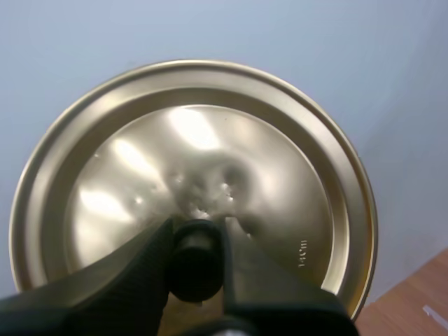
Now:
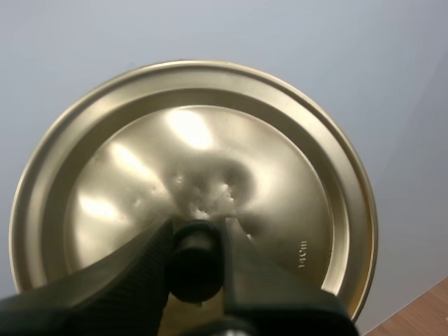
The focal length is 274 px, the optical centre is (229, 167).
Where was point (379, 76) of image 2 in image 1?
[368, 30]
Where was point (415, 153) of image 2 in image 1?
[402, 127]
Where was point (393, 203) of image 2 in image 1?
[375, 183]
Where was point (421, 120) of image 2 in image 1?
[410, 89]
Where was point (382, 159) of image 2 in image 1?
[366, 132]
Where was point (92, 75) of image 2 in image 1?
out of view
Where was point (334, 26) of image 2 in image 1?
out of view
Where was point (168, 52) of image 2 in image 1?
out of view
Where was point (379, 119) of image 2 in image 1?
[366, 83]
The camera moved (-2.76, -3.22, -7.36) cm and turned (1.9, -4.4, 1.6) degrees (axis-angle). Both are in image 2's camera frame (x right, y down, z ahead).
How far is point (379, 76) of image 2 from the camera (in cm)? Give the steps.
Match in image 1: (368, 30)
Lens distortion: small
Without the rotation = (368, 30) rotated by (-1.9, 4.4, -1.6) degrees = (389, 31)
Parallax in y = 31 - 76 = -45 px
Pixels from centre = 31 - 167 = -136 px
Depth = (focal length * move down - pixels from centre * move ahead) / parallax = (274 * (-3.22) - (-136) * (-7.36)) / (-45) = (-882.28 - 1000.96) / (-45) = -1883.24 / (-45) = 41.8 cm
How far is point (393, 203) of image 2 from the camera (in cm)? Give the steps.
Match in image 1: (375, 183)
Lens distortion: small
Without the rotation = (375, 183) rotated by (-1.9, 4.4, -1.6) degrees = (404, 188)
Parallax in y = 188 - 203 = -15 px
Pixels from centre = 188 - 167 = 21 px
Depth = (focal length * move down - pixels from centre * move ahead) / parallax = (274 * (-3.22) - 21 * (-7.36)) / (-15) = (-882.28 - (-154.56)) / (-15) = -727.72 / (-15) = 48.5 cm
